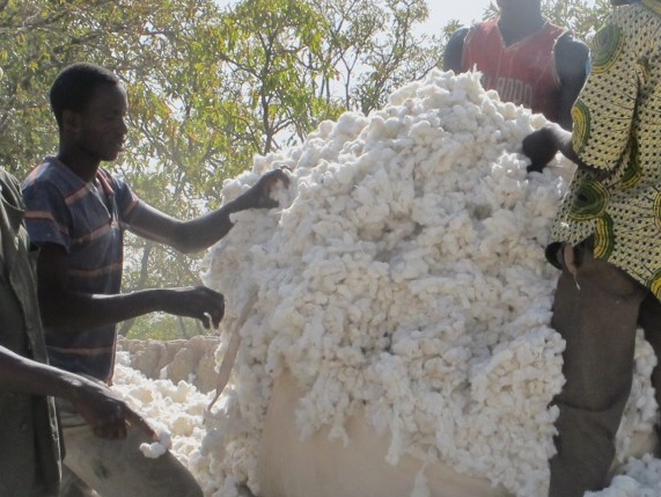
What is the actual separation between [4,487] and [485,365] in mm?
1353

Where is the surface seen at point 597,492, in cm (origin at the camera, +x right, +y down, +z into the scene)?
(75, 68, 319)

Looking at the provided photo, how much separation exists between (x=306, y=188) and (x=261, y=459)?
0.86m

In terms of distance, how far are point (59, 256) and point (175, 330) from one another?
1212 cm

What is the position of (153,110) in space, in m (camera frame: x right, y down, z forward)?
(-1.42, -1.10, 9.23)

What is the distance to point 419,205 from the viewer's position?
3.49 meters

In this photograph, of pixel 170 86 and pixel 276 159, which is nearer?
pixel 276 159

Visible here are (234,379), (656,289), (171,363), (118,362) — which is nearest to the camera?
(656,289)

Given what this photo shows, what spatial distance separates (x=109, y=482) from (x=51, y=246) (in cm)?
75

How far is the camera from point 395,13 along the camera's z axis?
12817 mm

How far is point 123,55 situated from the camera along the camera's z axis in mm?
9202

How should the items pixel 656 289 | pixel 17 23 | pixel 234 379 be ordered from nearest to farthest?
1. pixel 656 289
2. pixel 234 379
3. pixel 17 23

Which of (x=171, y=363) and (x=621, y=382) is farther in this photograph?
(x=171, y=363)

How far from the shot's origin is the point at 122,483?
352 cm

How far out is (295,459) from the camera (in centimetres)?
347

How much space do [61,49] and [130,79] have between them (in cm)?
74

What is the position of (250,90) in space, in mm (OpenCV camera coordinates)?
(-710, -1401, 10244)

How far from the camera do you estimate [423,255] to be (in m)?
3.43

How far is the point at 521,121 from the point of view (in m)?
3.68

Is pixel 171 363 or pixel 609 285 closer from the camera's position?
pixel 609 285

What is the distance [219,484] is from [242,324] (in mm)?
527

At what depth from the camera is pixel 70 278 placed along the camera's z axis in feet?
11.5

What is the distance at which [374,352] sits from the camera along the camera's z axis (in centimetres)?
341
